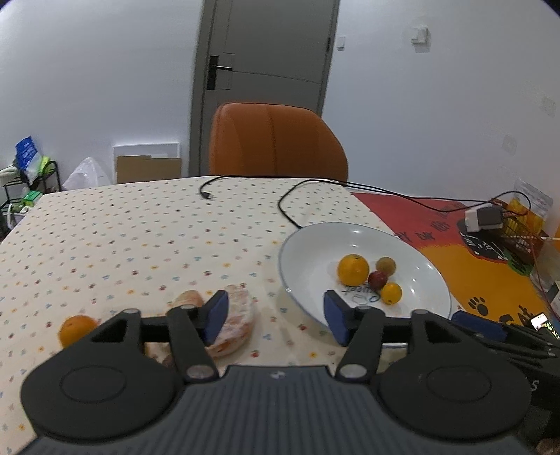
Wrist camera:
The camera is 204 millimeters above the table.
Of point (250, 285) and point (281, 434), point (281, 434) is higher.
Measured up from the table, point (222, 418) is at 148 millimeters.
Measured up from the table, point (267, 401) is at 147 millimeters.
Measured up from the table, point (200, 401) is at 146 millimeters.
